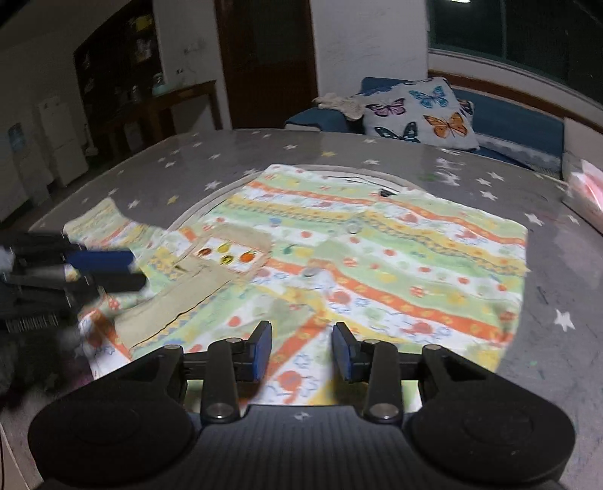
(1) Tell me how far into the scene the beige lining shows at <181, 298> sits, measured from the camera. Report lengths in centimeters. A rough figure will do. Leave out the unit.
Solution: 20
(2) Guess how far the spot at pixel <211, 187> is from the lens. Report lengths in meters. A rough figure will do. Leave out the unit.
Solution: 0.37
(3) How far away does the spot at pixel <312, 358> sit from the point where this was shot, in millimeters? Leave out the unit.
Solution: 150
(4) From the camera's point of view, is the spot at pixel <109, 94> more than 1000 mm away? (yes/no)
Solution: Yes.
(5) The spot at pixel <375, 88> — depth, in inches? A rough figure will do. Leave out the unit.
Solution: 56
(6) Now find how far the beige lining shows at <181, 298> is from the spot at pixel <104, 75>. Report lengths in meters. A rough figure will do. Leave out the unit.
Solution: 4.34
